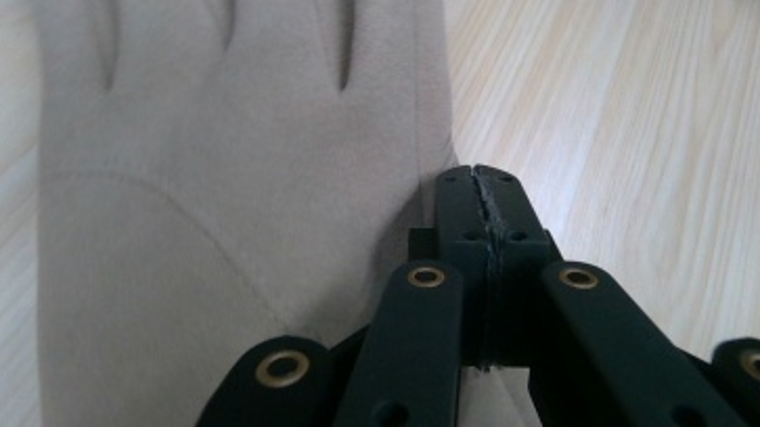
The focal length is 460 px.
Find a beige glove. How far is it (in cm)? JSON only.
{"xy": [246, 145], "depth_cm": 9.7}
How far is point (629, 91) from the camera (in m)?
0.164
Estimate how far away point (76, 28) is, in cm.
11.3
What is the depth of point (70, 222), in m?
0.099
